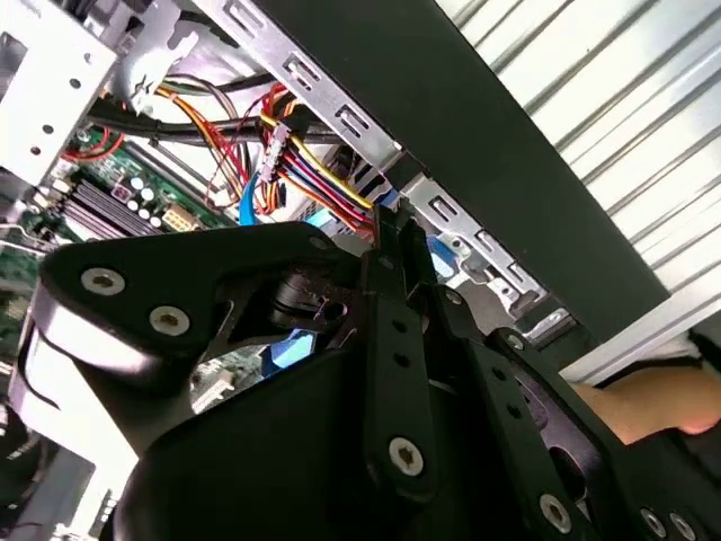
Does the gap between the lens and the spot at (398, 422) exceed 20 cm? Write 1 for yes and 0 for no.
0

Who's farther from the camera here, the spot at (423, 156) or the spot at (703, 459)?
The spot at (703, 459)

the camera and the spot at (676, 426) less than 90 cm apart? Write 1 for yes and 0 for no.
1

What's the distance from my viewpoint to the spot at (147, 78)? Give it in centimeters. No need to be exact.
24 cm

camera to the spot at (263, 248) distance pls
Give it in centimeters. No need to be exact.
10 cm

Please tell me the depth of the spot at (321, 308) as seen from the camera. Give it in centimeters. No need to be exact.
11 cm

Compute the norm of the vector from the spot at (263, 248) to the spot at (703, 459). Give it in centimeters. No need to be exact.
60 cm

